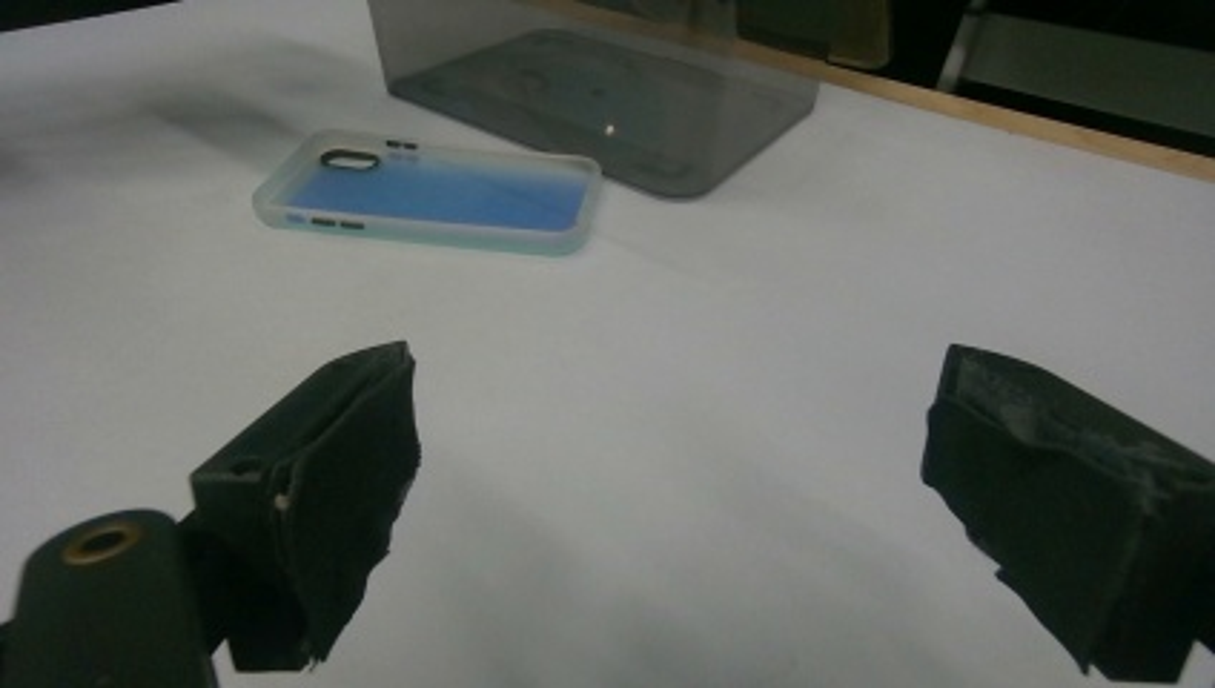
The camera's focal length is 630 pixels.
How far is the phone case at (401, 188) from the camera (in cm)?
30.5
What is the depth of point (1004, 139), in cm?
35.8
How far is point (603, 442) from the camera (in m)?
0.190
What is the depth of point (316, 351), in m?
0.216
